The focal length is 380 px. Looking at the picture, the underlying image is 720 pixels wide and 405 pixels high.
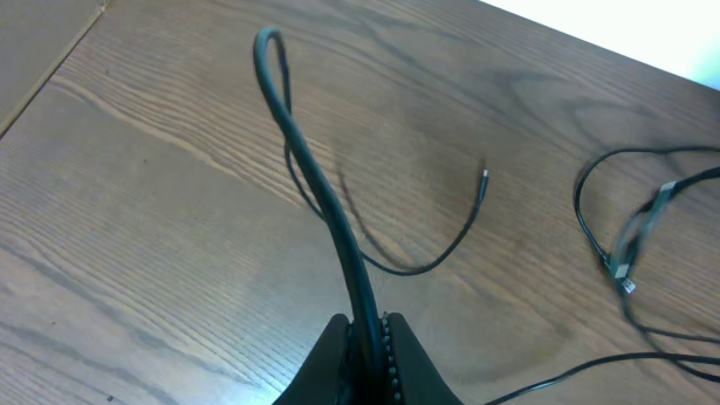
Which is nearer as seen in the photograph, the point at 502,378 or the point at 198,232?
the point at 502,378

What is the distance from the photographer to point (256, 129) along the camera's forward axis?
1.518 ft

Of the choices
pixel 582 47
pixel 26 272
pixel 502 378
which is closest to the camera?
pixel 502 378

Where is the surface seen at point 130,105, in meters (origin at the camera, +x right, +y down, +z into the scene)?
(-0.288, -0.121, 0.480)

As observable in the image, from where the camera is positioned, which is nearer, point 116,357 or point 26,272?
point 116,357

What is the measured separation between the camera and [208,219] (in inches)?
17.15

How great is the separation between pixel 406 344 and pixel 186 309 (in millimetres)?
398

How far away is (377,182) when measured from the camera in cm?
43.7

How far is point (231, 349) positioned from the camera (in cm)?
39.8

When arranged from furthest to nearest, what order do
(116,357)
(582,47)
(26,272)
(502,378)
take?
(582,47) > (26,272) > (116,357) > (502,378)

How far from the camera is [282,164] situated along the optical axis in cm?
44.9

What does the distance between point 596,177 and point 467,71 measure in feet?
0.642

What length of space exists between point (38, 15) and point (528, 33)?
25.88 inches

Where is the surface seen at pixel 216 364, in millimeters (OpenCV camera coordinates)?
(-149, 168, 395)

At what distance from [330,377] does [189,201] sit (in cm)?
42.6

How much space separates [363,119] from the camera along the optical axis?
0.459 m

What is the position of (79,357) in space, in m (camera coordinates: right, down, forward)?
(-0.296, 0.164, 0.404)

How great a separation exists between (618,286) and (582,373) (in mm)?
100

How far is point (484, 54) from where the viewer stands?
18.69 inches

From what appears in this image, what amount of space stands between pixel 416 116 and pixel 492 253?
0.182 meters

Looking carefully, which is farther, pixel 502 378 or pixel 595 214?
pixel 595 214

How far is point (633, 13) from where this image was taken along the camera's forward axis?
0.413 meters

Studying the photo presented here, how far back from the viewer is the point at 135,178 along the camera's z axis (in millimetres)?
454
